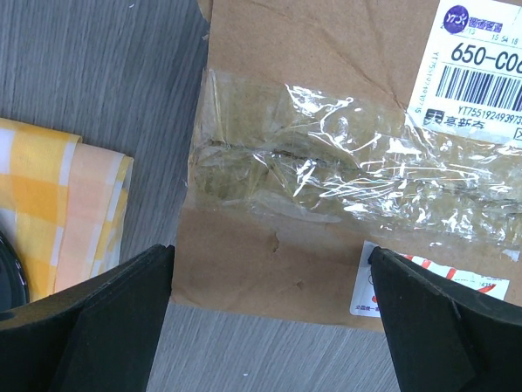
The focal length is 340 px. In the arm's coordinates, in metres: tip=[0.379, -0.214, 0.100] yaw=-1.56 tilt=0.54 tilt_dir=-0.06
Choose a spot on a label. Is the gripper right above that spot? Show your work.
Label: pixel (487, 80)
Where the gripper would land: (272, 253)
Offset right in the picture ≈ 0.077 m
Offset up in the picture ≈ 0.071 m
Picture right, in the arm's axes = (cos(yaw), sin(yaw)) = (cos(-1.56), sin(-1.56)) = (0.011, -1.000)
Picture up, in the arm's axes = (-sin(yaw), cos(yaw)) = (1.000, 0.011)
Move = offset right × picture right + offset up × picture up = 0.077 × (0.011, -1.000) + 0.071 × (1.000, 0.011) = (0.072, -0.076) m
Target = tip + move = (0.379, -0.214) + (0.072, -0.076) = (0.451, -0.290) m
Length of the move = √(0.072² + (-0.076)²) = 0.105 m
Lined up (within 0.02 m)? 0.105 ≥ 0.02, so no
